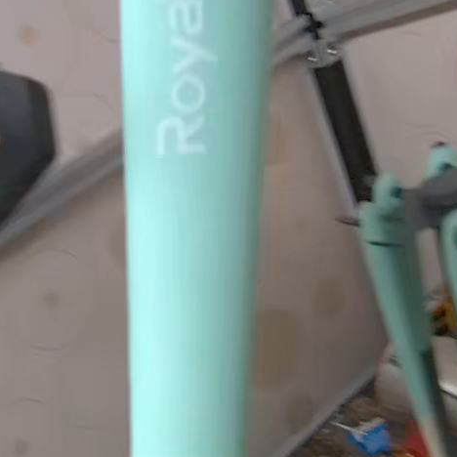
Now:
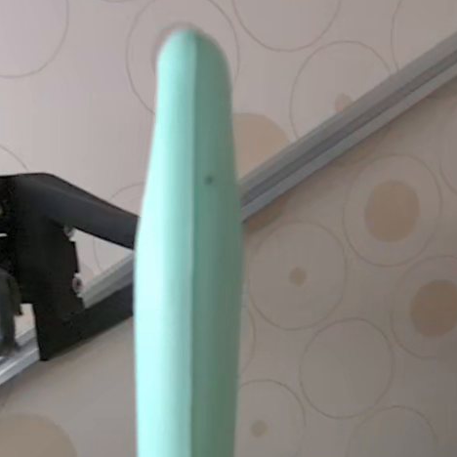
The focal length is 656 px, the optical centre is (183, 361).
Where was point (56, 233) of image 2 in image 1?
moved
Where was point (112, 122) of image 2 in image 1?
out of view
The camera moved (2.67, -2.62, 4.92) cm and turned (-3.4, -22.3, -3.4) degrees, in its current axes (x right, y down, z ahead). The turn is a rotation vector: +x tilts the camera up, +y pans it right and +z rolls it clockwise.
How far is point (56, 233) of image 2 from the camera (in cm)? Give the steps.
Same point in image 1: it moved, so can't triangulate
Depth ~ 24.5 cm
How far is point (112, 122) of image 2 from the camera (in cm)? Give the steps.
Same point in image 1: out of view, so can't triangulate
Depth ~ 60.6 cm
